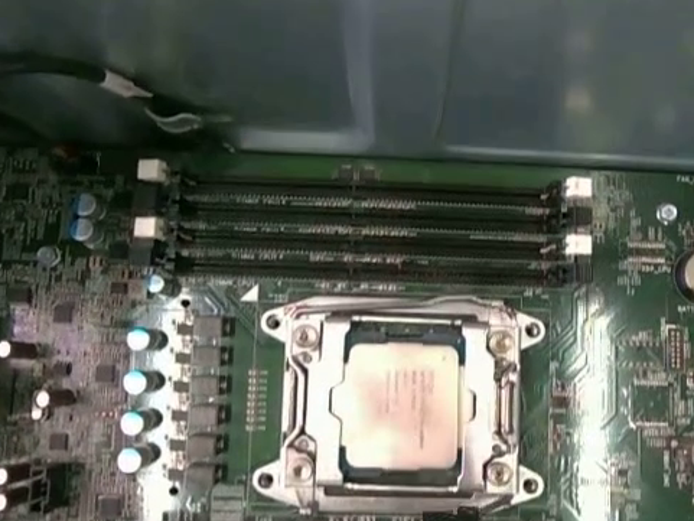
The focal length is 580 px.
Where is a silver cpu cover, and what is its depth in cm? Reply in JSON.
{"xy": [401, 403], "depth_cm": 19.8}
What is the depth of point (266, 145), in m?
0.213
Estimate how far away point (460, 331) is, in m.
0.204
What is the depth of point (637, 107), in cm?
17.4
